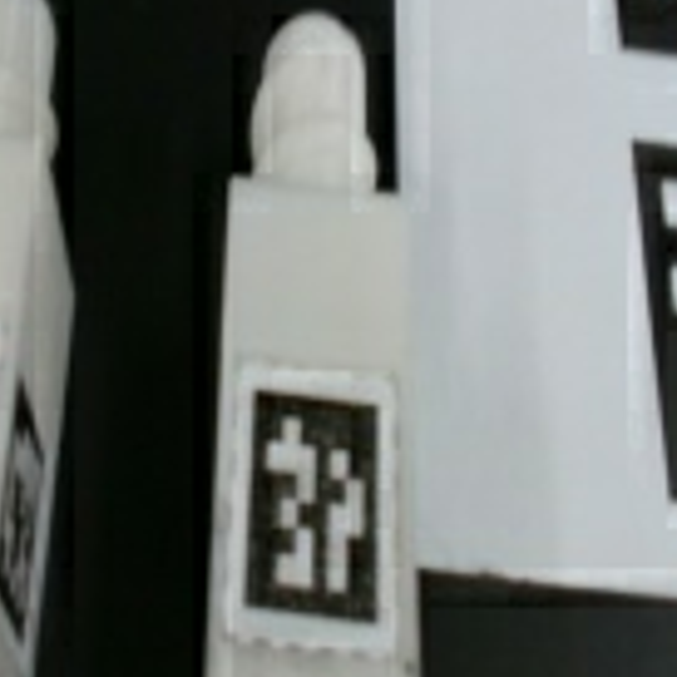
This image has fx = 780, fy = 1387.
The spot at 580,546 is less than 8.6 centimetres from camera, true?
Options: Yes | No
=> No
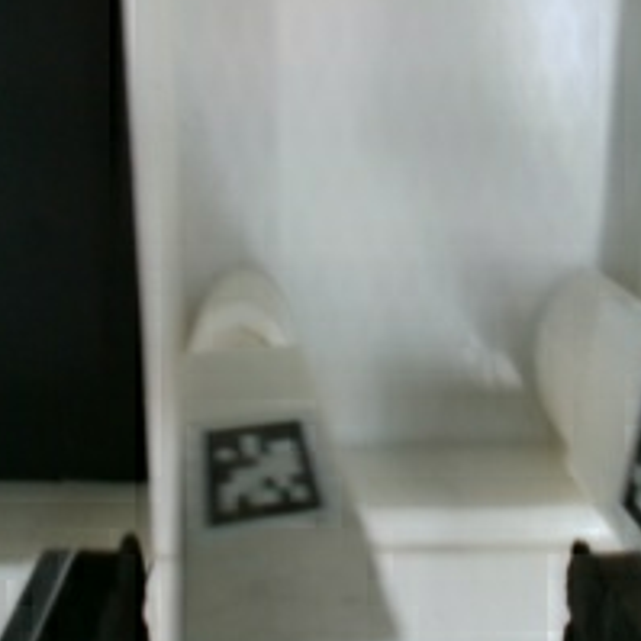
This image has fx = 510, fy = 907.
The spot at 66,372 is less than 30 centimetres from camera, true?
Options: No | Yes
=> Yes
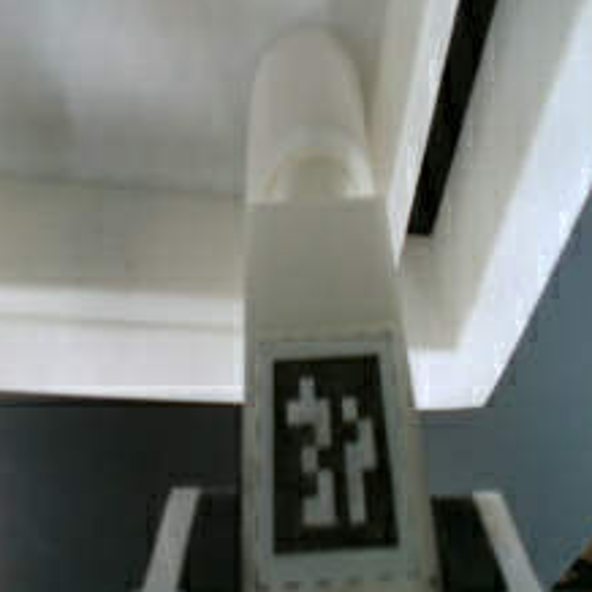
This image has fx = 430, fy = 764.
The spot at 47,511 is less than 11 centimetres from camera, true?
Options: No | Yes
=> No
